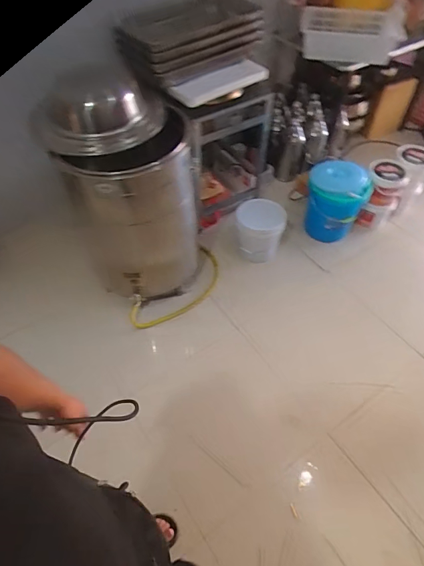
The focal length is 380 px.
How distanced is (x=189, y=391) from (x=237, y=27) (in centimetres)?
135.8

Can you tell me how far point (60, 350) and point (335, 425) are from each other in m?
1.169

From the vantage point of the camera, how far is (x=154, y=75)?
1296mm

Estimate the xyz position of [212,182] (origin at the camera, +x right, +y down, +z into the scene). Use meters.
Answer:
(0.002, -0.520, 1.965)

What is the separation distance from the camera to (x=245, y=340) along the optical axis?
1.665 m

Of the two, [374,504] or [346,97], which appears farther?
[346,97]

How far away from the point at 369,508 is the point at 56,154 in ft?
5.126

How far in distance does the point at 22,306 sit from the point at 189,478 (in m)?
0.953

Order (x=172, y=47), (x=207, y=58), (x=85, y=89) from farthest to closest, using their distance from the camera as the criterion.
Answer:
(x=207, y=58) > (x=172, y=47) > (x=85, y=89)

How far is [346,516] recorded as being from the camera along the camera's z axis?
1.290 meters

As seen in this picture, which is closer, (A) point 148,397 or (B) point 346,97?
(A) point 148,397

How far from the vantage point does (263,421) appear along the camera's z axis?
1.473 metres

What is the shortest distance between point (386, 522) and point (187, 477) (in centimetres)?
70.2

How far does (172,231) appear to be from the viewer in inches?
53.77

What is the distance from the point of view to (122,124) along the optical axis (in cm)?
117.7

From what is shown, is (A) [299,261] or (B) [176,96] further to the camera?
(A) [299,261]

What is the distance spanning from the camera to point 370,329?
5.680 feet

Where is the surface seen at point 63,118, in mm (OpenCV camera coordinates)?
(-420, -464, 1067)

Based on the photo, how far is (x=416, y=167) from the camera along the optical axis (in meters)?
1.846

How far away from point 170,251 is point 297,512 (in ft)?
3.352

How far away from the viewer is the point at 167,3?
106.1 cm

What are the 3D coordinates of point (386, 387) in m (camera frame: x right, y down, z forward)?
(0.715, 0.430, 1.551)

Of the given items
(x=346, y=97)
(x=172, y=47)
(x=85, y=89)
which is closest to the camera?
(x=85, y=89)
